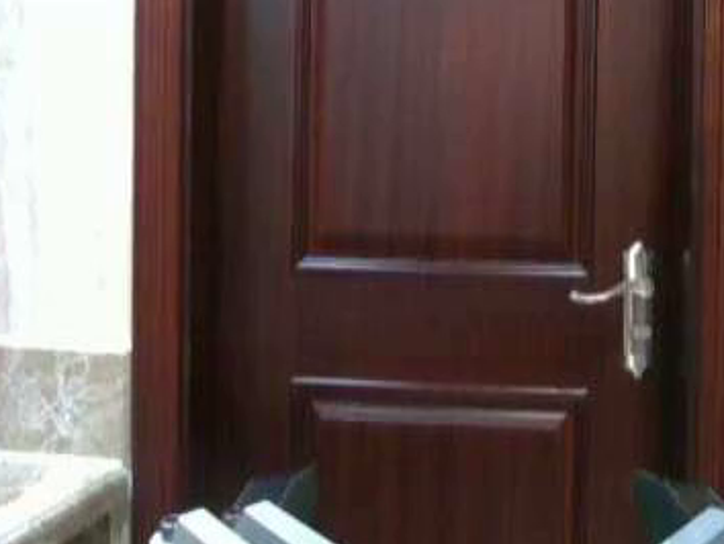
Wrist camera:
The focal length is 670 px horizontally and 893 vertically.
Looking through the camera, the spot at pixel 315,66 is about 41 in away.
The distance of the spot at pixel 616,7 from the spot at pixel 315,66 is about 18 in.
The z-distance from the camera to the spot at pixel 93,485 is 35 in.
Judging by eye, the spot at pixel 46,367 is 39 in from the camera.
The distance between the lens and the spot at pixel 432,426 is 39 in.
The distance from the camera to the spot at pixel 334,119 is 40 in.
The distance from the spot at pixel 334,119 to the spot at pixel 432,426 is 15 in.
